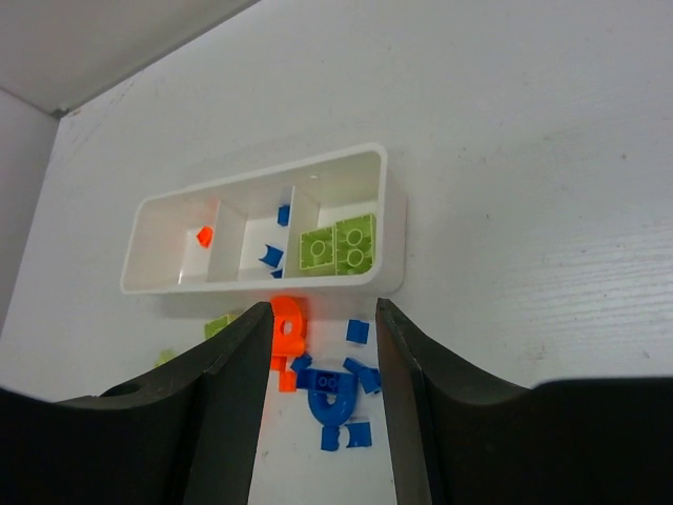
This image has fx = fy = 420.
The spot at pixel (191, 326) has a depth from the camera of 41.3 cm.
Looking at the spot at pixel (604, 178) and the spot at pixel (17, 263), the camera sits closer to the spot at pixel (604, 178).
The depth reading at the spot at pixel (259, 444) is 11.1 cm.
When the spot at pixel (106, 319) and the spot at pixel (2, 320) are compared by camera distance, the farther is the spot at pixel (2, 320).
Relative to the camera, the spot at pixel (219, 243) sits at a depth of 37.4 cm.
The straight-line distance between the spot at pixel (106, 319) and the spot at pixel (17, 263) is 36.8 cm.
